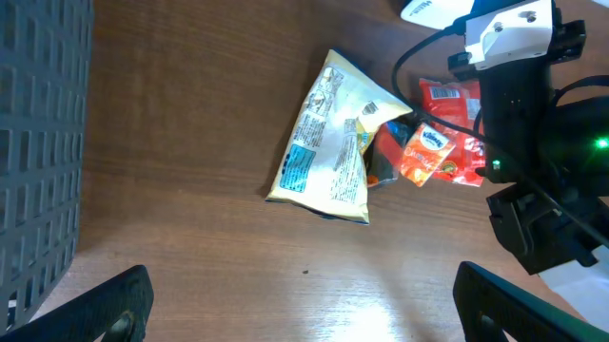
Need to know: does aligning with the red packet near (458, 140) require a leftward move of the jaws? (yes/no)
no
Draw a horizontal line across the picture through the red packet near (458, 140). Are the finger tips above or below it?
The finger tips appear below the red packet near (458, 140) in the picture.
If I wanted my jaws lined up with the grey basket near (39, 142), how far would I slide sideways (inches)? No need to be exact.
My estimate is 8 in left.
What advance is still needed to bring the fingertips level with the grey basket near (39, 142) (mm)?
142 mm in the pointing direction.
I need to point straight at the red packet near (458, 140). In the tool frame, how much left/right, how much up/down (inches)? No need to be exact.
Move the gripper 9 in right and 3 in down.
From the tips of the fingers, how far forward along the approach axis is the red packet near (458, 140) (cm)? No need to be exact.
Roughly 35 cm.
